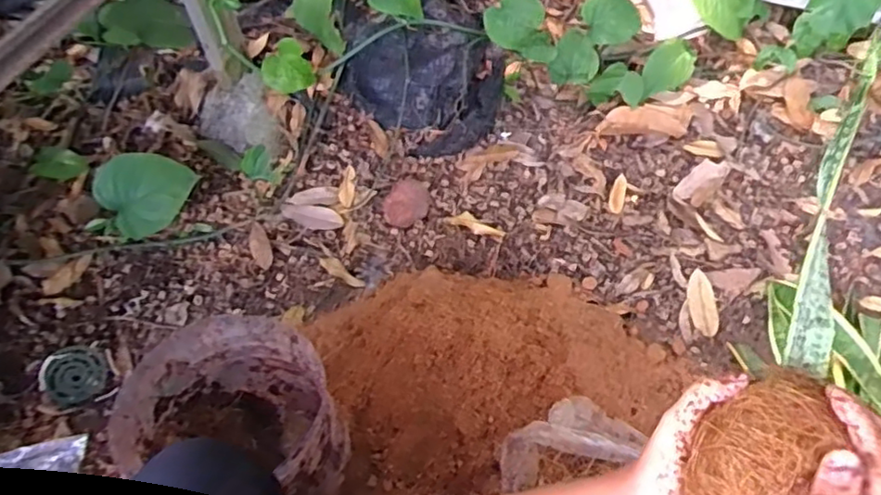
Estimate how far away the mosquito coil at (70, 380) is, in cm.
99.8
